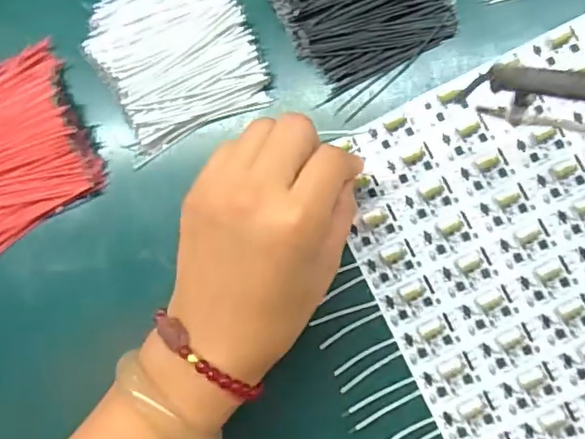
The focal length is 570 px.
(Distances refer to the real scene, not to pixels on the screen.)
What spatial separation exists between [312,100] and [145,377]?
0.588ft

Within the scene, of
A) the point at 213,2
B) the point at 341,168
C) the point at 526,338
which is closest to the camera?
the point at 341,168

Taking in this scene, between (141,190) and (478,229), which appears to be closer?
(478,229)

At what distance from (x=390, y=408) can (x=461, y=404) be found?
0.038 m

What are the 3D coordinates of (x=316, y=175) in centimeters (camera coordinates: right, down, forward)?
(1.1, -2.0, 25.6)

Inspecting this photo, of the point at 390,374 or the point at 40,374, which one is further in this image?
the point at 40,374

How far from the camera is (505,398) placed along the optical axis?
0.301 m

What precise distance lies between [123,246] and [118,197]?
29mm

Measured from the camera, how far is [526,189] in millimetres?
310

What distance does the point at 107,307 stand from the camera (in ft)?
1.166

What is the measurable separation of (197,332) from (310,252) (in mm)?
62

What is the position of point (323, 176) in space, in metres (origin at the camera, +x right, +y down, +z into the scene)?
(0.014, -0.020, 0.258)

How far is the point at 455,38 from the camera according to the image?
0.328 meters

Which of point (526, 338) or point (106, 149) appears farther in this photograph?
point (106, 149)

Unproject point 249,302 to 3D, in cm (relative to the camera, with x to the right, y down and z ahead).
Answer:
(-1.8, 3.5, 25.0)

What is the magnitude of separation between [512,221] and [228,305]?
0.163m

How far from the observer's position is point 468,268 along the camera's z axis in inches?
12.14

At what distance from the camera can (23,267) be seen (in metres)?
0.362

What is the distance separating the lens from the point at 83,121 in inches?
14.62

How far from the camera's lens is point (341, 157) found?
268 millimetres

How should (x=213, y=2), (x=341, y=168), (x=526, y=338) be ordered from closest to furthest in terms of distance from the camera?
(x=341, y=168), (x=526, y=338), (x=213, y=2)

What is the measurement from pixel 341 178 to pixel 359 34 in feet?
0.368

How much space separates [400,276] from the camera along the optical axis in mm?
318
